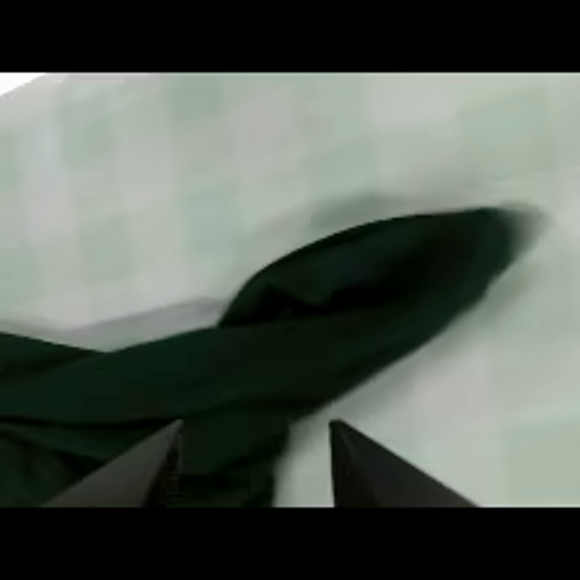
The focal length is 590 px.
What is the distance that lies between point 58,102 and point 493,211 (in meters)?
0.282

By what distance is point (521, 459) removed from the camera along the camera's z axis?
0.297 m

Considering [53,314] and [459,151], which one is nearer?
[459,151]

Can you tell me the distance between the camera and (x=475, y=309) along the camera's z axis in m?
0.300

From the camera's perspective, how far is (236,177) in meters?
0.345

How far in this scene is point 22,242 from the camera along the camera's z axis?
41.5 cm

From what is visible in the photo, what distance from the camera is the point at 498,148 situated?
0.945ft

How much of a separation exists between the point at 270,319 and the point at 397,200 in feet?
0.302

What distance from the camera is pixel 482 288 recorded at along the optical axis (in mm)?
294

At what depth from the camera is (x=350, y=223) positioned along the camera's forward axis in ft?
1.052

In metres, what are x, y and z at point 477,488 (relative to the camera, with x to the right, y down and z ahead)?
(0.117, 0.086, 0.307)

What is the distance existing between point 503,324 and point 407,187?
84 millimetres

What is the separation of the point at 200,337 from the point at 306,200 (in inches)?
3.82

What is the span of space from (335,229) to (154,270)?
0.391ft

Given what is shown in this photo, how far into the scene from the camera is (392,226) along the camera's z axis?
0.976 feet

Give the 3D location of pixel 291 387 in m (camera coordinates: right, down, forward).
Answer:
(0.021, 0.035, 0.321)

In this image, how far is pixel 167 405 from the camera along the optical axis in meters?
0.341

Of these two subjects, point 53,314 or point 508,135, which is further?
point 53,314

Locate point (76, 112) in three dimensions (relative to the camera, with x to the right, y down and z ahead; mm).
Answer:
(-114, -137, 388)
